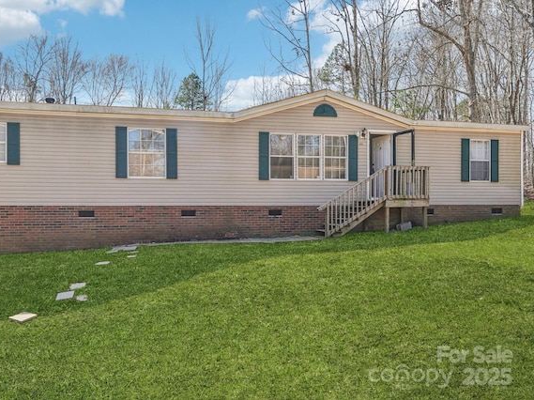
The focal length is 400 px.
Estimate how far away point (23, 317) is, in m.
5.17
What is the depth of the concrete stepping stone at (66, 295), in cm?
593.8
